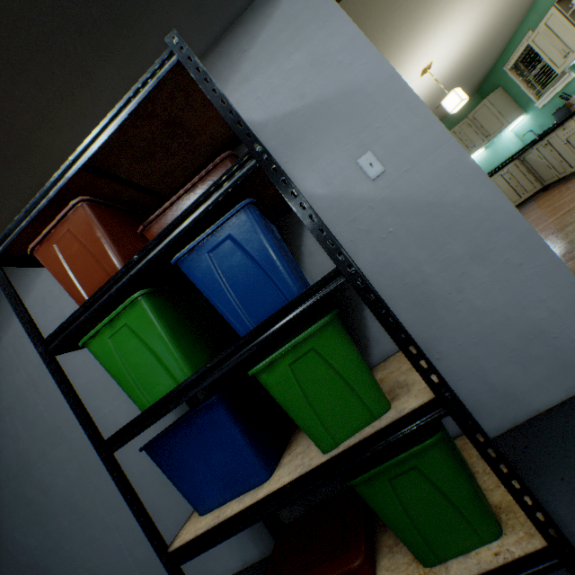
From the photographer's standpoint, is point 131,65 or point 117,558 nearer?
point 131,65

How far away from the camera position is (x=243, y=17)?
5.09 feet

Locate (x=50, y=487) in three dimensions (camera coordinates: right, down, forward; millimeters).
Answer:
(-1641, 1386, 1993)

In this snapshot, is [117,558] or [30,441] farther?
[30,441]

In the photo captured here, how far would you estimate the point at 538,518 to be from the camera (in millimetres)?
768

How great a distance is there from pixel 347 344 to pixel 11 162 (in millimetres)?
1875

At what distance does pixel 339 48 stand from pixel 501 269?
1.33m

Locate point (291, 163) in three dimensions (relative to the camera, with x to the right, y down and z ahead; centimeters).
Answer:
(2, -66, 152)

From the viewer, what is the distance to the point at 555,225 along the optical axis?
10.2 ft

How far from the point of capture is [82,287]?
3.89ft

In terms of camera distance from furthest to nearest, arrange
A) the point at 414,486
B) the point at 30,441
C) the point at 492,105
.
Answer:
the point at 492,105 → the point at 30,441 → the point at 414,486

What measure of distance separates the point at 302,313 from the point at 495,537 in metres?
0.89

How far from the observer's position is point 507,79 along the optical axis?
535 cm

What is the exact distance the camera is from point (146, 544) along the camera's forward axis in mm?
1820

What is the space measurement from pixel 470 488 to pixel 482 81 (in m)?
7.70

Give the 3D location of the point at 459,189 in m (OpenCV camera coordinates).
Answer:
(0.80, -0.46, 1.34)

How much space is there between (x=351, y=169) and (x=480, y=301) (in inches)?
34.6

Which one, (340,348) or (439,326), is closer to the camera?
(340,348)

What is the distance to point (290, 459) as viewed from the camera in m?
1.09

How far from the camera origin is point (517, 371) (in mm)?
1307

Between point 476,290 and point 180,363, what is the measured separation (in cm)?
133

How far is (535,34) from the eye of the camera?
4102 mm

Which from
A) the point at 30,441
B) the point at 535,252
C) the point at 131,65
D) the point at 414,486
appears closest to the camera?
the point at 414,486
